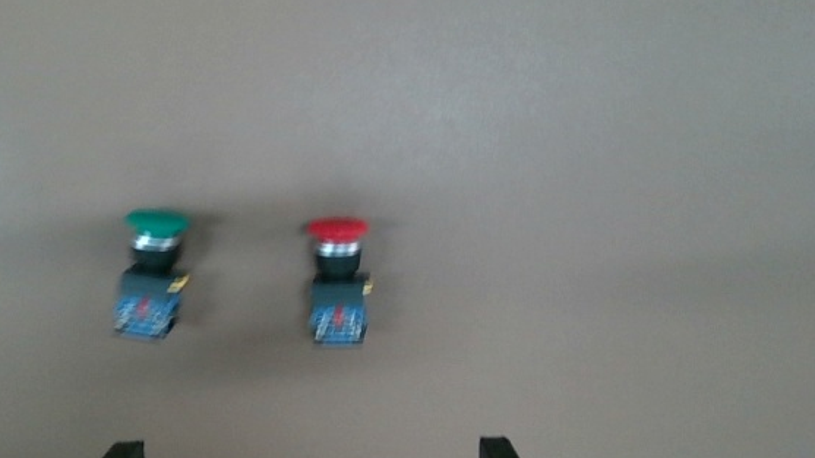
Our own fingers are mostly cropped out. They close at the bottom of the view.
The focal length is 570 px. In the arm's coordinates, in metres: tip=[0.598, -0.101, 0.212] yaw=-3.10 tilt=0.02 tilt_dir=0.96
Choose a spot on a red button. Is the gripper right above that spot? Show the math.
Red button: at (340, 272)
Where the gripper would land: (333, 295)
Gap right in the picture ≈ 0.005 m
Gap up in the picture ≈ 0.014 m
Picture right, in the arm's axes = (cos(yaw), sin(yaw)) = (cos(-3.10), sin(-3.10)) = (-0.999, -0.042)
Picture up, in the arm's axes = (-sin(yaw), cos(yaw)) = (0.042, -0.999)
Move = gap right · picture right + gap up · picture up = 0.005 · (-0.999, -0.042) + 0.014 · (0.042, -0.999) = (-0.004, -0.014) m
New position = tip + move = (0.598, -0.101) + (-0.004, -0.014) = (0.594, -0.115) m
Length of the move = √((-0.004)² + (-0.014)²) = 0.015 m
Lined up (within 0.02 m)? 0.015 < 0.02, so yes
